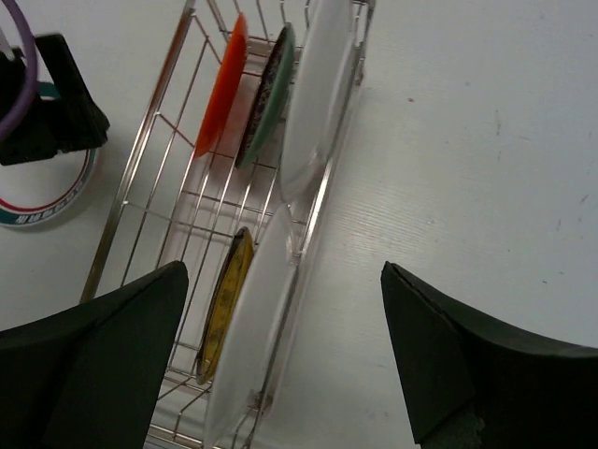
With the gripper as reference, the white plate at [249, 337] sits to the left.
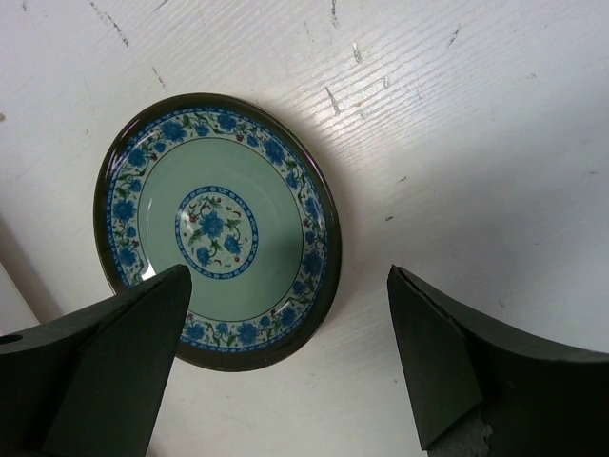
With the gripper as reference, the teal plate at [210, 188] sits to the left.
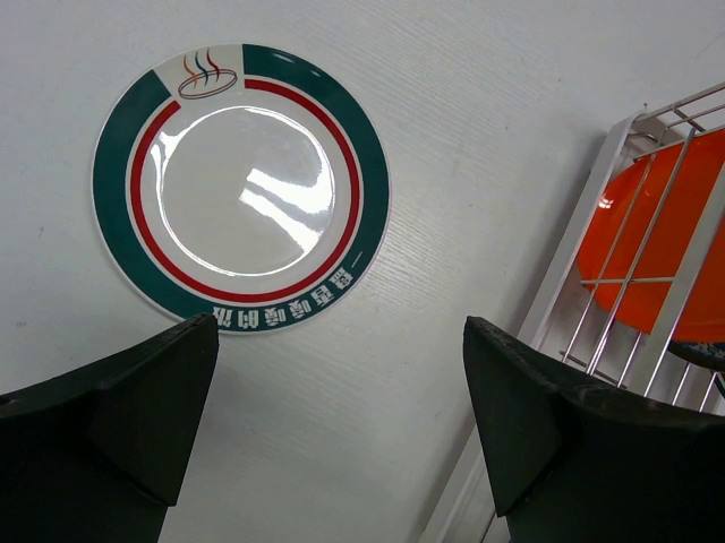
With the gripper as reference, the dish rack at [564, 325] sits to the right.
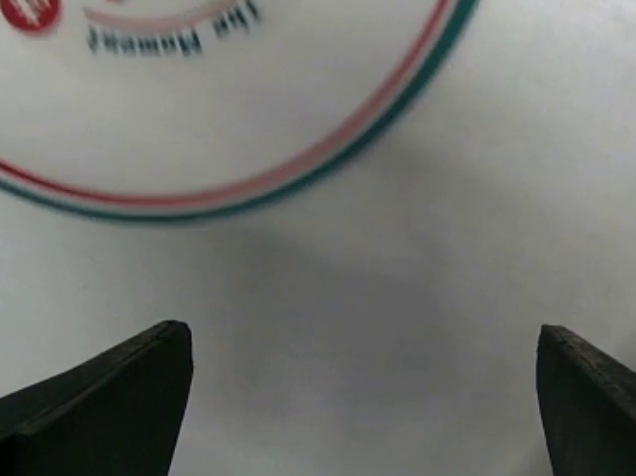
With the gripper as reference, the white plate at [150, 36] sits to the left.
